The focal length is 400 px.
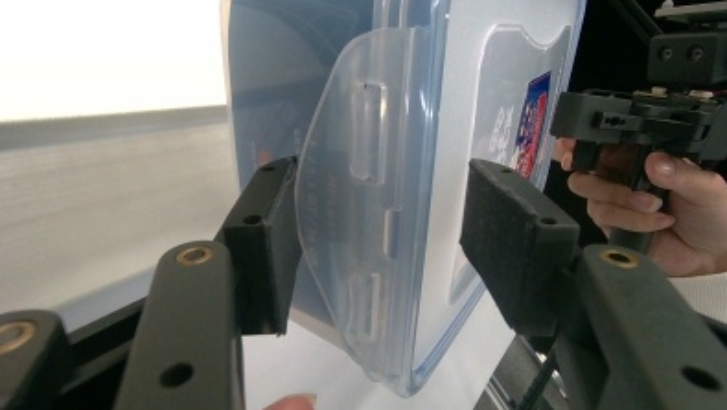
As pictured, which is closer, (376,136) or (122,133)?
(376,136)

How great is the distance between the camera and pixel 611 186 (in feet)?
0.950

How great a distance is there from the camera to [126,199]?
0.327m

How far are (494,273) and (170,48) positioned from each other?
474 millimetres

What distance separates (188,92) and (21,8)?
156mm

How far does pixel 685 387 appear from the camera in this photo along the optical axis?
1.90 inches

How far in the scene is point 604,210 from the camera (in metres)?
0.300

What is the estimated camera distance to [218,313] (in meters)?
0.062

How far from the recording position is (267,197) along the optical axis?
0.091m

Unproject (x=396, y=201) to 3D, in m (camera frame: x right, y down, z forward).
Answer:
(0.009, -0.001, 0.105)

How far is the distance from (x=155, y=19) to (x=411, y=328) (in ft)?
1.605

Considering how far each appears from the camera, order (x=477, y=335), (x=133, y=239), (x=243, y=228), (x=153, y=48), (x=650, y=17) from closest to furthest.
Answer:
(x=243, y=228) → (x=133, y=239) → (x=153, y=48) → (x=477, y=335) → (x=650, y=17)

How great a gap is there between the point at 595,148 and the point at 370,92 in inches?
9.21

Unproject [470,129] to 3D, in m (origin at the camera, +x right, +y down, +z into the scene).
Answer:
(0.041, -0.029, 0.153)

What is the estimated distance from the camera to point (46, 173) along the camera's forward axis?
0.300m

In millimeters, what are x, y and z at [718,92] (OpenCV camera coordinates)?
(224, -71, 254)

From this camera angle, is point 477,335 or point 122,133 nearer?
point 122,133

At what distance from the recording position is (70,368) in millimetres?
62

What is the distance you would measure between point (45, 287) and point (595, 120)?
356 millimetres

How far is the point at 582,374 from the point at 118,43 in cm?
49.0

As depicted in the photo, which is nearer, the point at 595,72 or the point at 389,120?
the point at 389,120

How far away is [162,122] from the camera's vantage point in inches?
15.35

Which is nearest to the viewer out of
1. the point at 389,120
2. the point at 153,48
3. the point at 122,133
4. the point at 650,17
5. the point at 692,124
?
the point at 389,120
